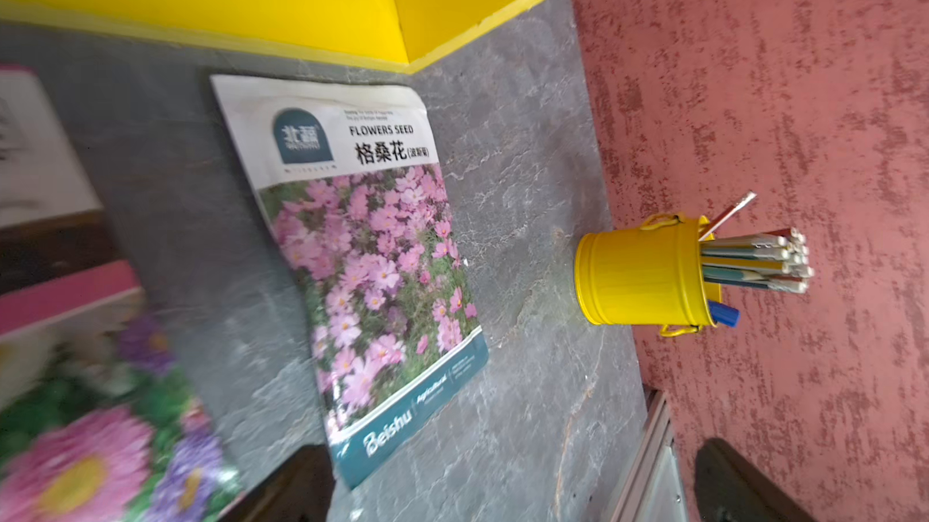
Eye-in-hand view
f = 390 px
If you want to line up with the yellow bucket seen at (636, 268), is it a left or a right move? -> Right.
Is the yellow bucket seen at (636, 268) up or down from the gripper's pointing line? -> Down.
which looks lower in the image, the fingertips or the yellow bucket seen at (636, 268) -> The fingertips.
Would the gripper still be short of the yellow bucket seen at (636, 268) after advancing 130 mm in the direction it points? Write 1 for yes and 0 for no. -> 1
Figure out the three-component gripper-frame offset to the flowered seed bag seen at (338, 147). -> Left: 84 mm, up: 41 mm, forward: 124 mm.
